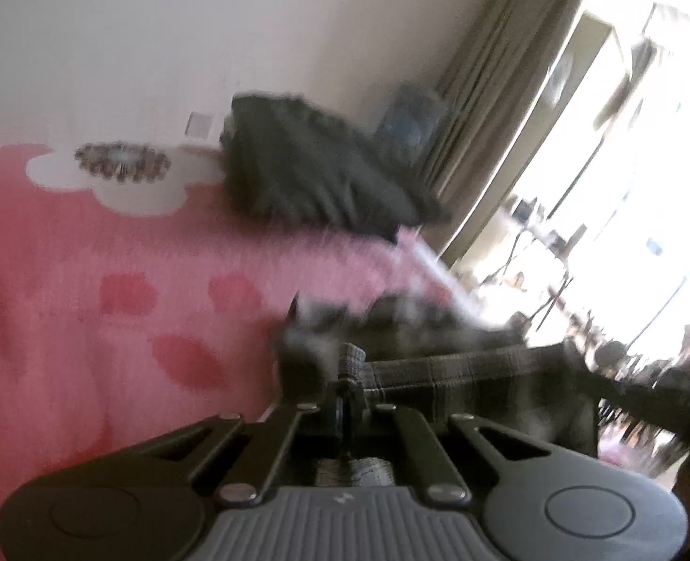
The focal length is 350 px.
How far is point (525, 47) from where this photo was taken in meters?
1.04

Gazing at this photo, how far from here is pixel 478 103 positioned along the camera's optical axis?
4.061 feet

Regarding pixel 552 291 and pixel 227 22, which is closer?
pixel 227 22

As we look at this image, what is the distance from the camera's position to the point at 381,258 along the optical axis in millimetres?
438

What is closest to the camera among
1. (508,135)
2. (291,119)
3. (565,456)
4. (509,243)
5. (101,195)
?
(565,456)

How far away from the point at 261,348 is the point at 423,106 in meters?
1.26

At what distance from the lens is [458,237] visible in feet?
5.72

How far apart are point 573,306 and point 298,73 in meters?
2.52

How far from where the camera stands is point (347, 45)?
111.1 cm

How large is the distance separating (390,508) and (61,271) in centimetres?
27.0

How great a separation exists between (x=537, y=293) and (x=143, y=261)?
255.5 cm

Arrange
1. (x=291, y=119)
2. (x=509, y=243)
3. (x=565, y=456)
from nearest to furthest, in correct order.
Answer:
(x=565, y=456) < (x=291, y=119) < (x=509, y=243)

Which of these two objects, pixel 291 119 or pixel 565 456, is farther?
pixel 291 119

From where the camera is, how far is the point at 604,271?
7.268 ft

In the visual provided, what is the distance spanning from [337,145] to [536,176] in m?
1.55

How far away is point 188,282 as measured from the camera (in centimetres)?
26.2

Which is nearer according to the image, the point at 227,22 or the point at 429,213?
the point at 429,213

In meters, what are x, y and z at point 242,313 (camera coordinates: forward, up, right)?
(0.266, -0.025, -0.079)

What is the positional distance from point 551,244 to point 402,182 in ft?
4.64

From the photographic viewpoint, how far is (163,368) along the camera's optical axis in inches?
7.69

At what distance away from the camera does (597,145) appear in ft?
5.42

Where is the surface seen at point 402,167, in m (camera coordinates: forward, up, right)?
(0.493, 0.166, 0.083)

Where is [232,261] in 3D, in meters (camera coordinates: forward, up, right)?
(0.307, 0.018, -0.102)
